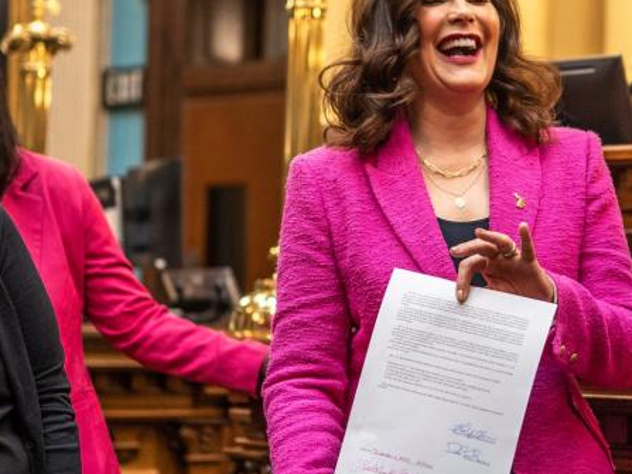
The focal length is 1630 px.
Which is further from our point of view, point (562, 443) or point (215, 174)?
point (215, 174)

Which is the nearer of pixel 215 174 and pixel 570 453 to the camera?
pixel 570 453

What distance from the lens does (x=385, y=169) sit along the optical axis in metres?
2.02

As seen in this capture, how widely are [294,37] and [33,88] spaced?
1465 millimetres

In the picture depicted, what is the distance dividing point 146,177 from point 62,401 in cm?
422

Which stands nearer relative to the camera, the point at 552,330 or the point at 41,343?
the point at 552,330

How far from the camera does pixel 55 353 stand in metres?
2.28

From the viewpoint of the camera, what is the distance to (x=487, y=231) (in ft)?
6.02

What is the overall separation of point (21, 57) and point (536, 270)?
358 centimetres

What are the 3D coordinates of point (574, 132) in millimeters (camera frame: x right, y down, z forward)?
(339, -137, 2114)

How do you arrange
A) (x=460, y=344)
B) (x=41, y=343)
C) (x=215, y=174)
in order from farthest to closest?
1. (x=215, y=174)
2. (x=41, y=343)
3. (x=460, y=344)

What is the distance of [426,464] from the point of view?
1809 mm

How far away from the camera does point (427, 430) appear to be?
5.97 feet

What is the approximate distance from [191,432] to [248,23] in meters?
5.26

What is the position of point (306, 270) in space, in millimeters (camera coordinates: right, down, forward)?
(-12, 41, 1995)

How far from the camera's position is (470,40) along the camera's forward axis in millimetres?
2050

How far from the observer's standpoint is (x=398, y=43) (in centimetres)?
205

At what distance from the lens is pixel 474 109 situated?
6.81ft

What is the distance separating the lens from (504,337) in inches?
71.3

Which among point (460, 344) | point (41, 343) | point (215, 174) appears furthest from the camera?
point (215, 174)

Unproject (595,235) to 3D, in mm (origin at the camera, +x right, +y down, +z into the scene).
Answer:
(355, -2, 2044)

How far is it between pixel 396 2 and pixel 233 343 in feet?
2.94

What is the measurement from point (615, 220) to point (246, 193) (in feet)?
24.5
